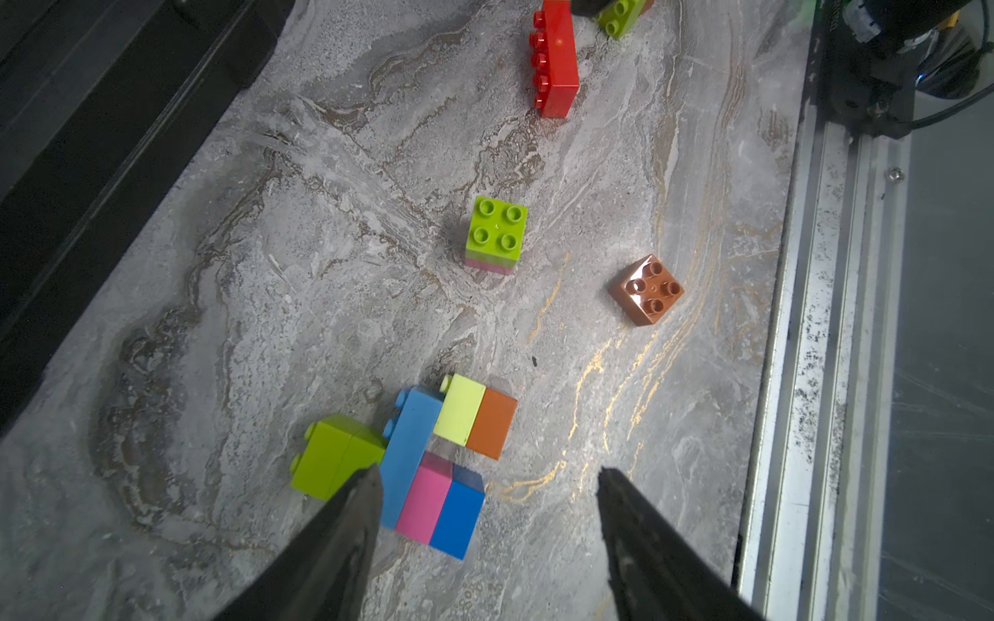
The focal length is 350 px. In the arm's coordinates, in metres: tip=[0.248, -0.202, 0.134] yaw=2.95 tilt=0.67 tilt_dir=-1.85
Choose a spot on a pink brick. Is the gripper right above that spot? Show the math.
Pink brick: at (433, 479)
Spot straight below the gripper: (477, 430)
Error right in the picture ≈ -0.022 m
Error up in the picture ≈ -0.023 m
Picture right, in the arm's axes = (cos(yaw), sin(yaw)) = (cos(2.95), sin(2.95)) = (-0.982, 0.190)
Picture up, in the arm's axes = (-sin(yaw), cos(yaw)) = (-0.190, -0.982)
Move = error right × picture right + error up × picture up = -0.022 × (-0.982, 0.190) + (-0.023) × (-0.190, -0.982) = (0.026, 0.018) m
New position = tip + move = (0.248, -0.202) + (0.026, 0.018) = (0.274, -0.184) m
Length of the move = √(0.026² + 0.018²) = 0.032 m
Lined up (within 0.02 m)? 0.032 ≥ 0.02, so no
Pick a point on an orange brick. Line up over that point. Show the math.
Orange brick: at (495, 415)
Spot straight below the gripper: (477, 430)
Error right in the picture ≈ 0.010 m
Error up in the picture ≈ 0.007 m
Picture right, in the arm's axes = (cos(yaw), sin(yaw)) = (cos(2.95), sin(2.95)) = (-0.982, 0.190)
Picture up, in the arm's axes = (-sin(yaw), cos(yaw)) = (-0.190, -0.982)
Move = error right × picture right + error up × picture up = 0.010 × (-0.982, 0.190) + 0.007 × (-0.190, -0.982) = (-0.011, -0.005) m
New position = tip + move = (0.248, -0.202) + (-0.011, -0.005) = (0.237, -0.207) m
Length of the move = √((-0.011)² + (-0.005)²) = 0.012 m
Lined up already (within 0.02 m)? 0.012 < 0.02, so yes
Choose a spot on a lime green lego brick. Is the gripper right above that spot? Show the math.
Lime green lego brick: at (464, 393)
Spot straight below the gripper: (477, 430)
Error right in the picture ≈ -0.007 m
Error up in the picture ≈ 0.018 m
Picture right, in the arm's axes = (cos(yaw), sin(yaw)) = (cos(2.95), sin(2.95)) = (-0.982, 0.190)
Picture up, in the arm's axes = (-sin(yaw), cos(yaw)) = (-0.190, -0.982)
Move = error right × picture right + error up × picture up = -0.007 × (-0.982, 0.190) + 0.018 × (-0.190, -0.982) = (0.003, -0.019) m
New position = tip + move = (0.248, -0.202) + (0.003, -0.019) = (0.251, -0.221) m
Length of the move = √(0.003² + (-0.019)²) = 0.019 m
Lined up (within 0.02 m)? 0.019 < 0.02, so yes
